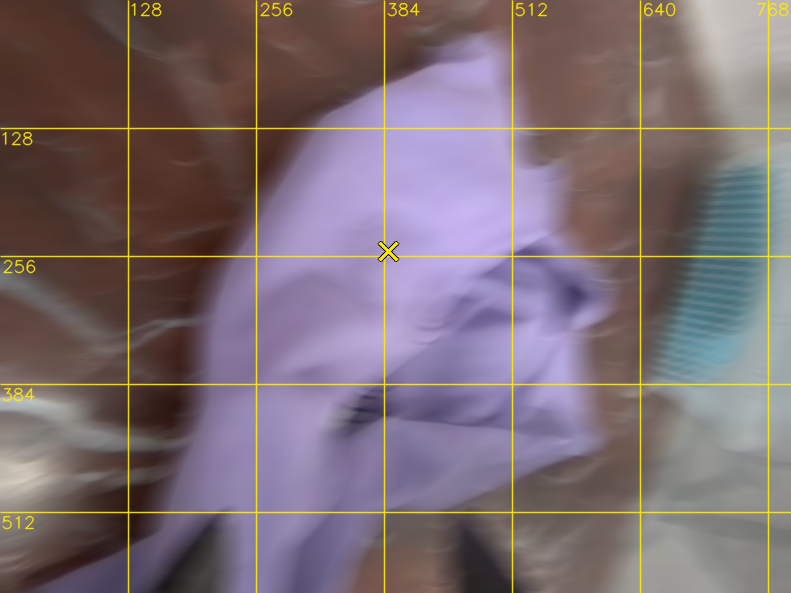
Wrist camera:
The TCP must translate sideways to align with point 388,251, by 2.6 cm to the right.
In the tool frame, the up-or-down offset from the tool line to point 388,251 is 1.8 cm up.
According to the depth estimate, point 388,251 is 19.7 cm from the camera.
